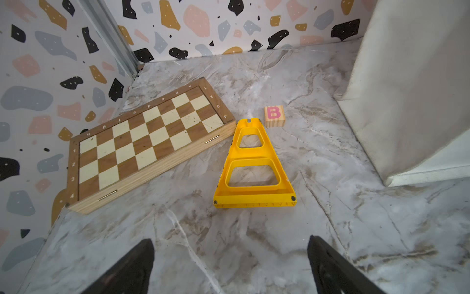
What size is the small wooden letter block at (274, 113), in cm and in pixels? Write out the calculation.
Real size ≈ 3.3 cm
Opposite edges: (274, 105), (275, 126)
Apparent size = √((275 − 274)² + (126 − 105)²) = 21 px
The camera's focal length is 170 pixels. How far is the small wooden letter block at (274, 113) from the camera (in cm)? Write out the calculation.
Distance = focal length × real size ÷ apparent size = 170 × 3.3 ÷ 21 = 26.7 cm
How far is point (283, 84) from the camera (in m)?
0.32
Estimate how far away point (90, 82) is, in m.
0.38
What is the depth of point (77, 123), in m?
0.35
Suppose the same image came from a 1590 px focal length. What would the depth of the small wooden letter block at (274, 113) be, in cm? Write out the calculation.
Distance = focal length × real size ÷ apparent size = 1590 × 3.3 ÷ 21 = 249.9 cm
